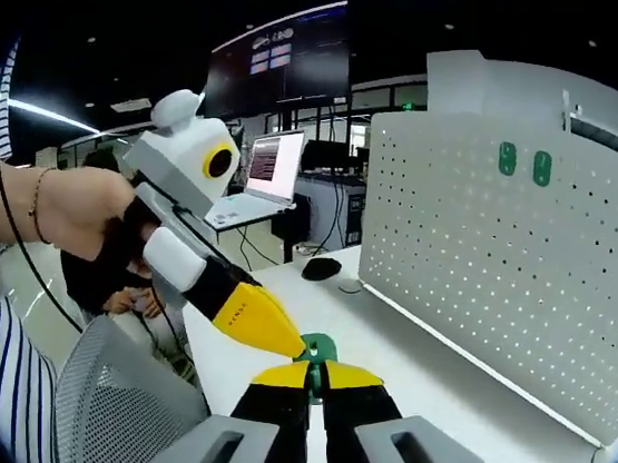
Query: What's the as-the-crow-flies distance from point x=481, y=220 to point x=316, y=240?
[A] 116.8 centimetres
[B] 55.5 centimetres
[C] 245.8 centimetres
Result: C
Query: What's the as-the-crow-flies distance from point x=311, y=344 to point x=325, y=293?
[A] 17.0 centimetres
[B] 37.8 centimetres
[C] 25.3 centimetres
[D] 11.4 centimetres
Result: B
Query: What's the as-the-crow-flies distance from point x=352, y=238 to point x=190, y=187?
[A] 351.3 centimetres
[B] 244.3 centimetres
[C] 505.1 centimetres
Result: B
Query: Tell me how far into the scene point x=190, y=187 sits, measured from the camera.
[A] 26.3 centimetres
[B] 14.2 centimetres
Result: B
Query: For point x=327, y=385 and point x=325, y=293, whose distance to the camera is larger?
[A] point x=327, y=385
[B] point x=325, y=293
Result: B
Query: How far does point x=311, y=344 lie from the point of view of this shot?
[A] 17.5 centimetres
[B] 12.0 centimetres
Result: B
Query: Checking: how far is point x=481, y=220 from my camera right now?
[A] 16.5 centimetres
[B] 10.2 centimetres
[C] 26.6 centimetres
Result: C
